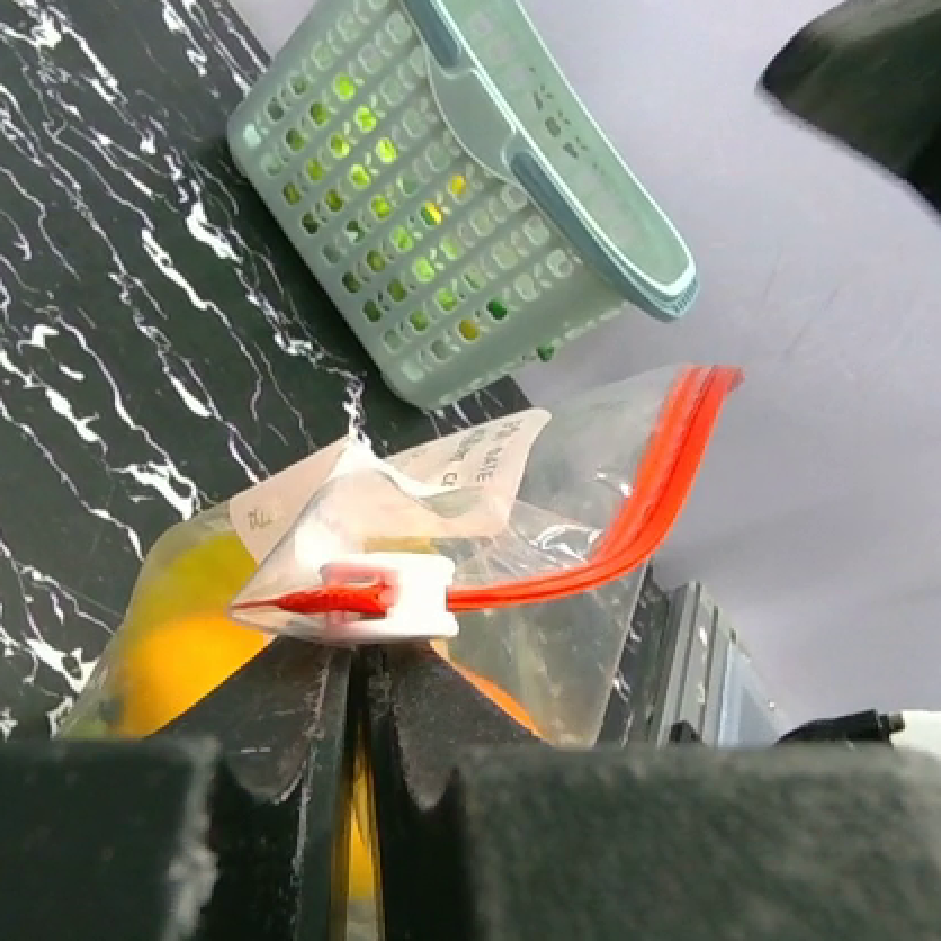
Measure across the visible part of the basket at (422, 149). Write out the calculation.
Real size ≈ 23.3 cm
Edge pixels: (323, 0), (557, 344)
Size in pixels = √((557 − 323)² + (344 − 0)²) = 416 px
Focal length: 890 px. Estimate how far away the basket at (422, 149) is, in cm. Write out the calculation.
Depth = focal length × real size / size in pixels = 890 × 23.3 / 416 = 49.8 cm
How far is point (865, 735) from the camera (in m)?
0.493
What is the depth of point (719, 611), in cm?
80.6
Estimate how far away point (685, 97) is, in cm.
65.7
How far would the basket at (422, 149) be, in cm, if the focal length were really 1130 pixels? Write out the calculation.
Depth = focal length × real size / size in pixels = 1130 × 23.3 / 416 = 63.3 cm
